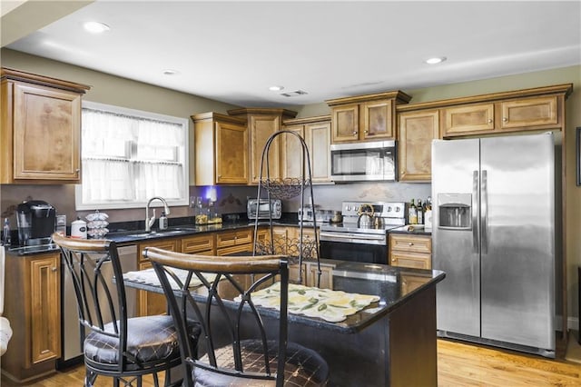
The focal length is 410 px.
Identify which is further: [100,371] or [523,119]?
[523,119]

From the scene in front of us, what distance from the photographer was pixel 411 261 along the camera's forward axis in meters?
3.92

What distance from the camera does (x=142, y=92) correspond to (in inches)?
169

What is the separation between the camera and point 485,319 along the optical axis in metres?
3.45

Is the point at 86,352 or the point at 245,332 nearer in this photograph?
the point at 86,352

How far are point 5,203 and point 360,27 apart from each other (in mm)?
3021

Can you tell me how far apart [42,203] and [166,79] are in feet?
5.50

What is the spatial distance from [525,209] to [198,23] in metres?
2.86

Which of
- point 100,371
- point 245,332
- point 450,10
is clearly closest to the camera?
point 100,371

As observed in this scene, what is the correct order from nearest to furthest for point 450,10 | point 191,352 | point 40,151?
1. point 191,352
2. point 450,10
3. point 40,151

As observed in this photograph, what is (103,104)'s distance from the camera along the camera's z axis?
3914 millimetres

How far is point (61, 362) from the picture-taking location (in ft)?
9.83

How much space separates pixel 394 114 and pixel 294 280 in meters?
2.90

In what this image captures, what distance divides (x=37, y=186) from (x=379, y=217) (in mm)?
3463

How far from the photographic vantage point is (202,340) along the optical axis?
7.24 ft

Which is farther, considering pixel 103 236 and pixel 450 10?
pixel 103 236

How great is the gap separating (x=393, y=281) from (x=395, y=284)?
0.25 feet

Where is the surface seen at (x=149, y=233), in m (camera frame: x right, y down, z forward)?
(-1.38, 0.39, 4.01)

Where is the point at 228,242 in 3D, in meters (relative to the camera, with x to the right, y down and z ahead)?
(-0.68, 0.53, 4.49)

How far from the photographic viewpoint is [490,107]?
12.6ft

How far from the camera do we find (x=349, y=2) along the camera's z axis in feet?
8.18

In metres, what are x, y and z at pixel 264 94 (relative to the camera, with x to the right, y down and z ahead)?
(-0.30, -1.17, 4.83)

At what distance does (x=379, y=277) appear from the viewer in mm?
2006
